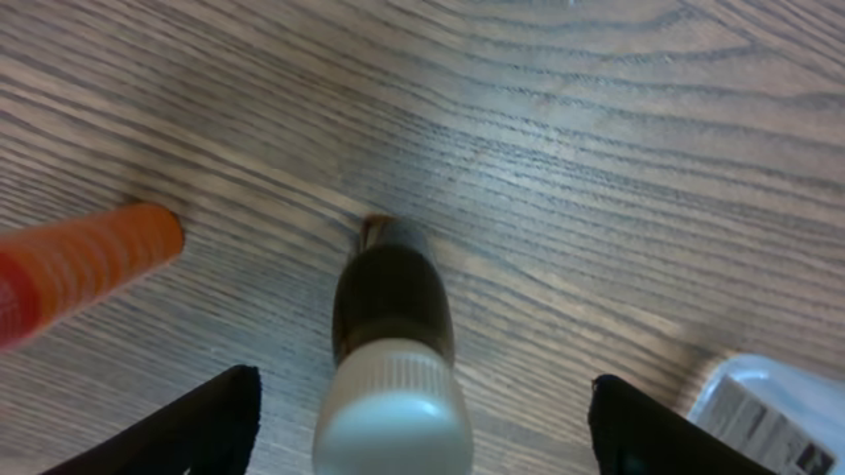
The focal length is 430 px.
The fingertips would draw even with the orange bottle after a forward move of 3.0cm.
The side offset from the fingertips to the orange bottle works out to 9.5cm left.
To line up on the orange bottle, the camera view shows the gripper should go up.
